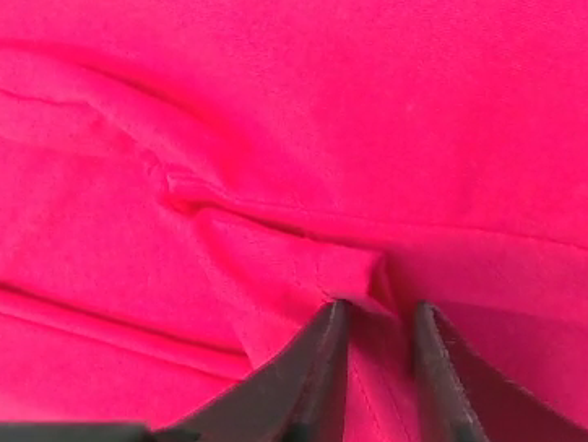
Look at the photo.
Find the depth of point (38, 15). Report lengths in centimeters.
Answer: 19.3 centimeters
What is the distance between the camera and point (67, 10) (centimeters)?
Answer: 18.9 centimeters
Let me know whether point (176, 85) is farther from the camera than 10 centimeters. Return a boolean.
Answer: true
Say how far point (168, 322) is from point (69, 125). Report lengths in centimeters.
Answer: 6.4 centimeters
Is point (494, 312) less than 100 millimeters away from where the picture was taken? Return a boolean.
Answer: false
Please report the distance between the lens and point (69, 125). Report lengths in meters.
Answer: 0.187 meters
